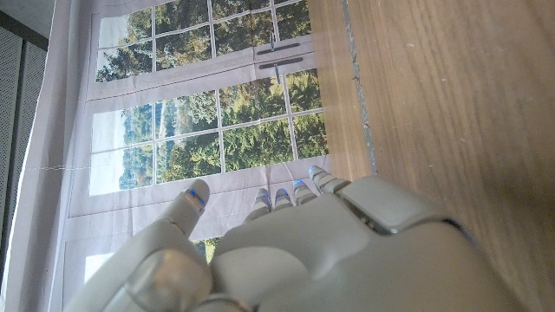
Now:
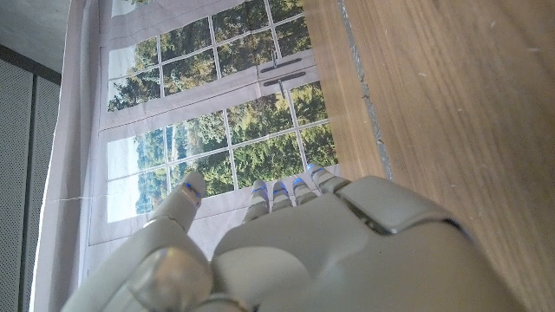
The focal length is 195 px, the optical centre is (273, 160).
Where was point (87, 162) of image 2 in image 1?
[71, 132]
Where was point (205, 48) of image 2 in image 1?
[202, 25]
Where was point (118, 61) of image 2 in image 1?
[110, 31]
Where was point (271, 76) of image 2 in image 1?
[268, 59]
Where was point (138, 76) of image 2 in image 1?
[130, 48]
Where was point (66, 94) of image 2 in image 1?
[52, 61]
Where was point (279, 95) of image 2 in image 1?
[274, 80]
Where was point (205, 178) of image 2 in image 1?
[193, 158]
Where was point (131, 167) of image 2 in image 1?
[117, 141]
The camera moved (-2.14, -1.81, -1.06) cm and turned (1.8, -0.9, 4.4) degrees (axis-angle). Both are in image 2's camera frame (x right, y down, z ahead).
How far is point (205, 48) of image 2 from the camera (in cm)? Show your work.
In image 1: (202, 25)
Lens distortion: small, but non-square pixels can throw off triangulation
Depth by eye ≈ 63.5 cm
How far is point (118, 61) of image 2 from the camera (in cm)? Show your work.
In image 1: (110, 31)
Lens distortion: small, but non-square pixels can throw off triangulation
Depth by eye ≈ 68.1 cm
